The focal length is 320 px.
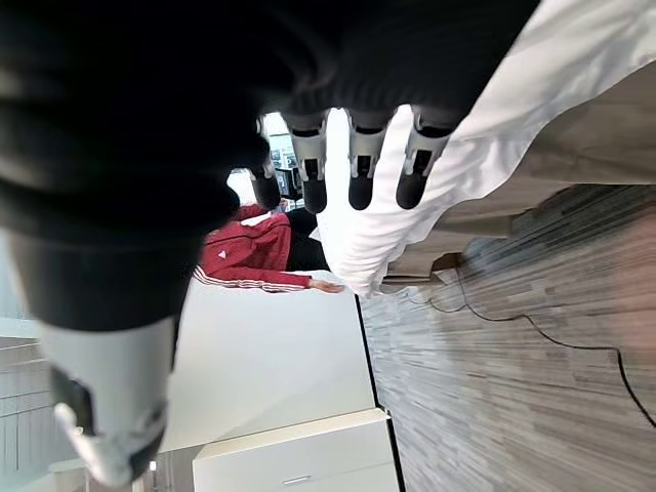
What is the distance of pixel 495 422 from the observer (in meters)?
1.046

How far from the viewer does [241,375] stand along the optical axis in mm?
2194

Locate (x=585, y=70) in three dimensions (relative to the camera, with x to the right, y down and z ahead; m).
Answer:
(0.207, -0.145, 0.243)

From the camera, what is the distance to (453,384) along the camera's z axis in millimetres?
1283

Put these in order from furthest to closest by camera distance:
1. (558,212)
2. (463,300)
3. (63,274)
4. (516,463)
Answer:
(463,300)
(516,463)
(558,212)
(63,274)

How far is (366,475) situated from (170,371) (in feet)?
7.016

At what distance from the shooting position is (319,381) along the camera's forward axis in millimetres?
2216

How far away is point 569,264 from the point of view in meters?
0.776

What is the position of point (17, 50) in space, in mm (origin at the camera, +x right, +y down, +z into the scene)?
(-37, -27, 40)

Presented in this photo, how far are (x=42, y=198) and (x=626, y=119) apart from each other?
0.515m

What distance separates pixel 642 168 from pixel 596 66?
26.1 cm

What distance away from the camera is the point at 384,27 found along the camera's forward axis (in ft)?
0.201

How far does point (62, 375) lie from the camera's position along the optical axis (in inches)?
2.44

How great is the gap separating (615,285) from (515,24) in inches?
33.71

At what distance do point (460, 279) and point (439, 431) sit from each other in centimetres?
69.2

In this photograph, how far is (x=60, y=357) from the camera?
0.060m

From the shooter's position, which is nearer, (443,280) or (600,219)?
(600,219)

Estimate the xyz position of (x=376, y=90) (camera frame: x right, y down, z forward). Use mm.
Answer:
(15, -40, 75)

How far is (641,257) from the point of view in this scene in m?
0.618

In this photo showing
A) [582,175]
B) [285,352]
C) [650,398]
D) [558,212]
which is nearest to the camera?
[582,175]

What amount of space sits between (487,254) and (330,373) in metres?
1.491

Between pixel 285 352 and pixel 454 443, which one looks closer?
pixel 454 443

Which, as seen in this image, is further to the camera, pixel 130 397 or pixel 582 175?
pixel 582 175
